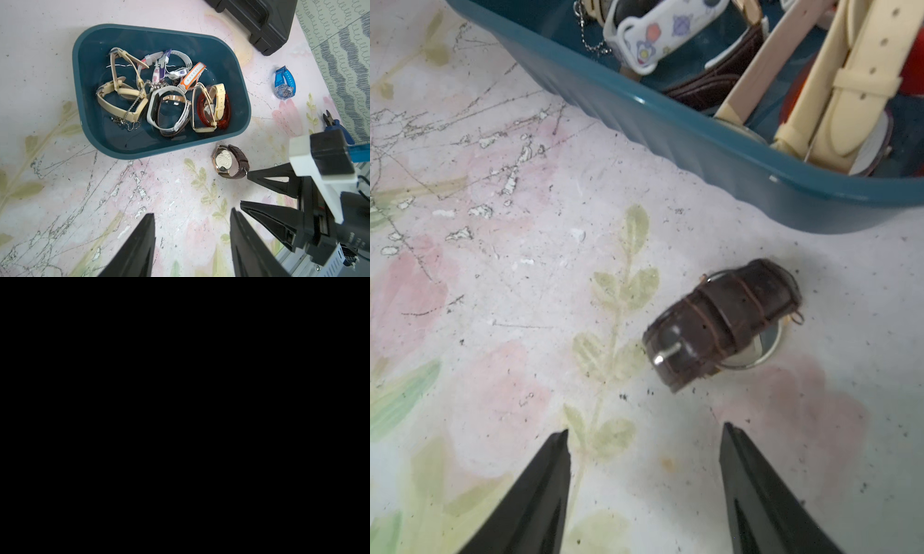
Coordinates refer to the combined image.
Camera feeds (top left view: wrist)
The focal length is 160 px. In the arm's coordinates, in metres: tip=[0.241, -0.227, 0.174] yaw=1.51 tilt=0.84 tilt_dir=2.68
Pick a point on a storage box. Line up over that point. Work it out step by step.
Storage box: pixel (88, 43)
Going straight down, the gripper lands at: (150, 198)
Error right in the image ~ -0.097 m
Error up in the image ~ 0.171 m
Image right, in the arm's axes = (cos(yaw), sin(yaw)) = (cos(1.51), sin(1.51)) = (0.061, 0.998)
Image up, in the arm's axes = (-sin(yaw), cos(yaw)) = (-0.998, 0.061)
Move = error right * image right + error up * image up = -0.097 * (0.061, 0.998) + 0.171 * (-0.998, 0.061) = (-0.177, -0.086) m
Goal = tip + move = (0.241, -0.227) + (-0.177, -0.086) = (0.064, -0.313) m
Distance to move = sqrt((-0.177)**2 + (-0.086)**2) = 0.197 m
Lined up already (within 0.02 m)? 0.197 >= 0.02, so no
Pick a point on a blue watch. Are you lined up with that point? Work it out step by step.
Blue watch: pixel (284, 83)
Going straight down, the gripper lands at: (150, 198)
Error right in the image ~ 0.321 m
Error up in the image ~ 0.253 m
Image right, in the arm's axes = (cos(yaw), sin(yaw)) = (cos(1.51), sin(1.51)) = (0.061, 0.998)
Image up, in the arm's axes = (-sin(yaw), cos(yaw)) = (-0.998, 0.061)
Move = error right * image right + error up * image up = 0.321 * (0.061, 0.998) + 0.253 * (-0.998, 0.061) = (-0.233, 0.336) m
Goal = tip + move = (0.241, -0.227) + (-0.233, 0.336) = (0.008, 0.109) m
Distance to move = sqrt((-0.233)**2 + 0.336**2) = 0.409 m
Lined up (within 0.02 m)? 0.409 >= 0.02, so no
